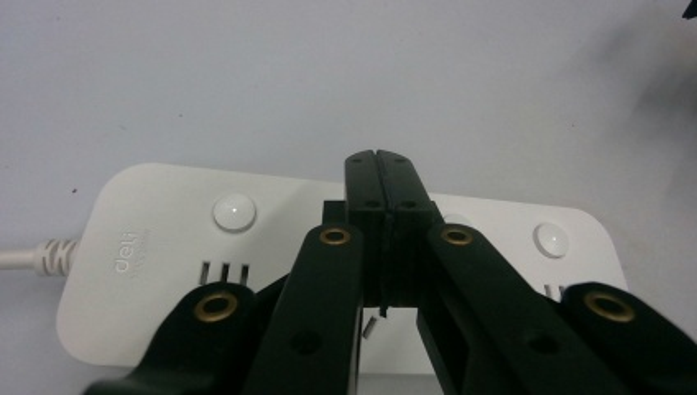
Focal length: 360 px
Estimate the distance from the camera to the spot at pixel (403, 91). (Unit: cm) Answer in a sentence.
The spot at pixel (403, 91) appears at a camera distance of 21cm.

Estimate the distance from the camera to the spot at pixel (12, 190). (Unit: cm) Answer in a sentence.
The spot at pixel (12, 190) appears at a camera distance of 15cm.

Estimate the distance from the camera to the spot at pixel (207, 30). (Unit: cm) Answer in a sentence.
The spot at pixel (207, 30) appears at a camera distance of 20cm.

